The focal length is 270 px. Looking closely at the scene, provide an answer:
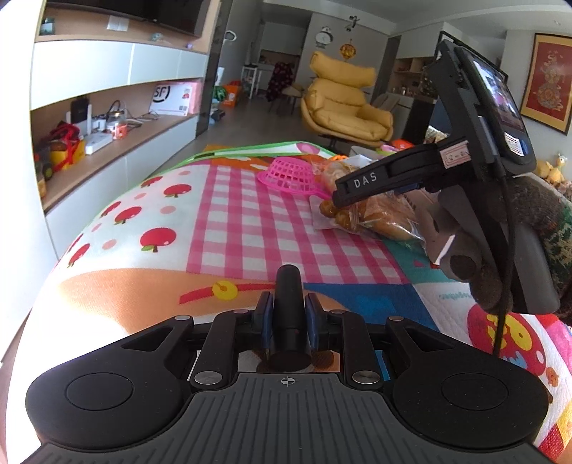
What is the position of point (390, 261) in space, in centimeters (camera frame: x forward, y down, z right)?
(25.0, 2.6, 10.3)

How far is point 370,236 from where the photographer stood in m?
0.282

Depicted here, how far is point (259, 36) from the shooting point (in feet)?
15.786

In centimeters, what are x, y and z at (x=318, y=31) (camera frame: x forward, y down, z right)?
(438.5, -427.6, 66.9)

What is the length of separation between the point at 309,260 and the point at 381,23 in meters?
6.021

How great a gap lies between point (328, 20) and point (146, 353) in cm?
617.1

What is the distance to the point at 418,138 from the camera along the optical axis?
83.75 inches

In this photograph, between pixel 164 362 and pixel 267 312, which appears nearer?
pixel 164 362

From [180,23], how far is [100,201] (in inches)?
49.65

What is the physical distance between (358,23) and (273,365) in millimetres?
6058

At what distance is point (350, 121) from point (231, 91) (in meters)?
2.766

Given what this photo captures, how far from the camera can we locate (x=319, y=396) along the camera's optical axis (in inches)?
2.09

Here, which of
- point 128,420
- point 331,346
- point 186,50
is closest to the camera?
point 128,420

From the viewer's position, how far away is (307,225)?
10.45 inches

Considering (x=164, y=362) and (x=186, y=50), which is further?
(x=186, y=50)

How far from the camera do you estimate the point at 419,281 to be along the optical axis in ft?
0.766

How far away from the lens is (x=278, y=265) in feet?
0.670

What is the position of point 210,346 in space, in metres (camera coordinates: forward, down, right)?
(0.074, 0.034, -0.023)

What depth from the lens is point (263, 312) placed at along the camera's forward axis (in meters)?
0.109

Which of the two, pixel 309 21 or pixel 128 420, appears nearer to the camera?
pixel 128 420

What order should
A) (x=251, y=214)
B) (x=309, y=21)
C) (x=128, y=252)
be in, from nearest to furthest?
(x=128, y=252)
(x=251, y=214)
(x=309, y=21)

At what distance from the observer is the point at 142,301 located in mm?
144

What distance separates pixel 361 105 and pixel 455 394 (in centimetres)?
259.1
